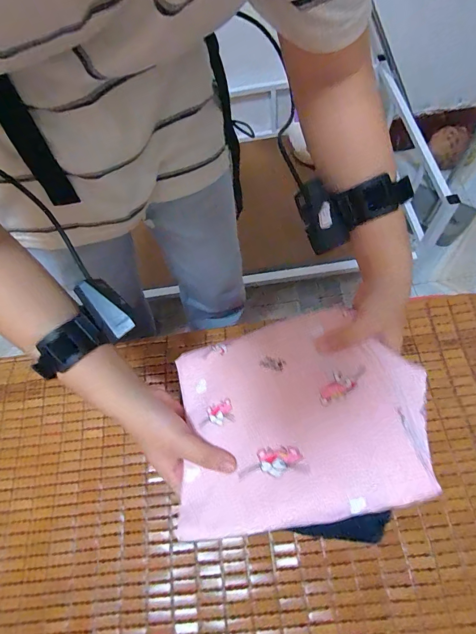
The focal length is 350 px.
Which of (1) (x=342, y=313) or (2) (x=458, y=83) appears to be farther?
(2) (x=458, y=83)

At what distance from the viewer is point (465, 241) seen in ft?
3.852

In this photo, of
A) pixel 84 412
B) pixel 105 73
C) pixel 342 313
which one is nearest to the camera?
pixel 105 73

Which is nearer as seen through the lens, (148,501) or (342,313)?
(342,313)

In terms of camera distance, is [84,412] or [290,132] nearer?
[84,412]

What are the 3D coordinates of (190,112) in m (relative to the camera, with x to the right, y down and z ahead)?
(-0.055, -0.240, 0.405)

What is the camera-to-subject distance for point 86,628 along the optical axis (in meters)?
0.421

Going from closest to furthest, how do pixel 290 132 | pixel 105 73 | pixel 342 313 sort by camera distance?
pixel 105 73
pixel 342 313
pixel 290 132

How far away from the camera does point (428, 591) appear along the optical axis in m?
0.408

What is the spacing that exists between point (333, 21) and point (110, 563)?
61.5 centimetres

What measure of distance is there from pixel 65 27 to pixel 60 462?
1.656ft

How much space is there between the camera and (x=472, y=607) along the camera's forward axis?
39.9cm

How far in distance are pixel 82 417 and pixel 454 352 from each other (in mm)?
574

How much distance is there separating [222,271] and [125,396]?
341 mm

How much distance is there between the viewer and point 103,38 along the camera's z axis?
252 mm

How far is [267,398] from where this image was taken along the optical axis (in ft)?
1.058

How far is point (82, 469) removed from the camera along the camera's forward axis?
494 mm

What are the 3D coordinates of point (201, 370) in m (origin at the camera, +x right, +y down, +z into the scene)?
(-0.038, 0.056, 0.361)

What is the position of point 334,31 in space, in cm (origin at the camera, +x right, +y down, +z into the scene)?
(7.2, -21.2, 25.7)

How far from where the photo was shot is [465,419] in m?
0.484

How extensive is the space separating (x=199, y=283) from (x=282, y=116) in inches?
32.07

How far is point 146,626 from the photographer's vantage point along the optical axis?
420 millimetres

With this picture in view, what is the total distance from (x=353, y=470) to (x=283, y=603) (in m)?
0.267
